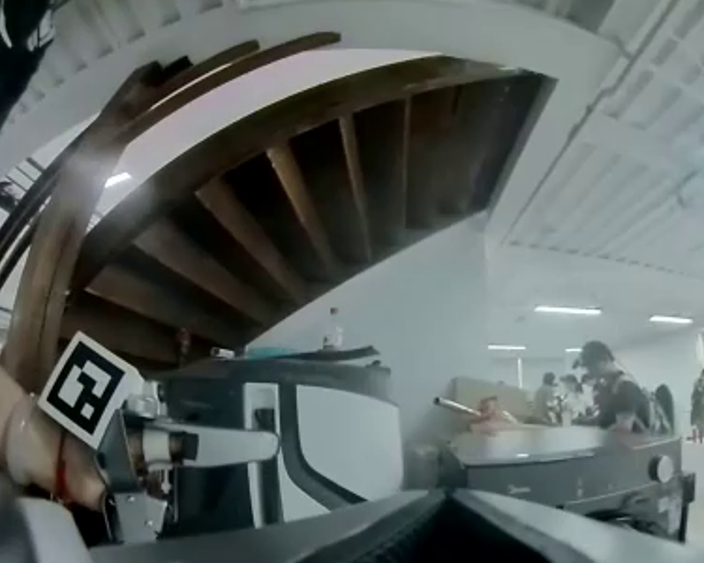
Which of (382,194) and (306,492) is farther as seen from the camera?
(382,194)

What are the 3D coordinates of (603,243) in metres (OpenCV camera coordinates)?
(2.651, -0.596, 2.335)

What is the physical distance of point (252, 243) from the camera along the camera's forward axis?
1433mm

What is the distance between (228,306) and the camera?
1.837 meters

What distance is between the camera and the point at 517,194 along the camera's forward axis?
178.6 cm

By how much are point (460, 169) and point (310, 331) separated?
1474 millimetres

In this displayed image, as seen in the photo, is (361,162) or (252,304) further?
(252,304)

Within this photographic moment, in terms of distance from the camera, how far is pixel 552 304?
3.724m

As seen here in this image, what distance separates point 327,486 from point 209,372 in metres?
0.370

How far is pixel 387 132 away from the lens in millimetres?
1281

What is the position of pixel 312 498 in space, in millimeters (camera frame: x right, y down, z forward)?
(-117, 449, 516)

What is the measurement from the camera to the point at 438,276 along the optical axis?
210.7 centimetres

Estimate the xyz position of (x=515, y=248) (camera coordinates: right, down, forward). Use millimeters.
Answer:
(1741, -438, 2796)

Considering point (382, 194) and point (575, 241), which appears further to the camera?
point (575, 241)

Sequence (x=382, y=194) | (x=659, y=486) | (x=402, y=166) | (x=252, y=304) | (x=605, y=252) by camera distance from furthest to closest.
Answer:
(x=605, y=252) → (x=252, y=304) → (x=382, y=194) → (x=402, y=166) → (x=659, y=486)

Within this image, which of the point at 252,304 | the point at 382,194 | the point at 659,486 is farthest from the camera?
the point at 252,304

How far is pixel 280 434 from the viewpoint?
1.880 ft

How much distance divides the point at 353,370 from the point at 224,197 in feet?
2.971

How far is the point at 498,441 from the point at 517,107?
5.764ft

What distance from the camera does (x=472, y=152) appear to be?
1598 mm

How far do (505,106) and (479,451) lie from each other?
1.768 metres

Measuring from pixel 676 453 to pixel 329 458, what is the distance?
850mm

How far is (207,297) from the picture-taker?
1.689 m
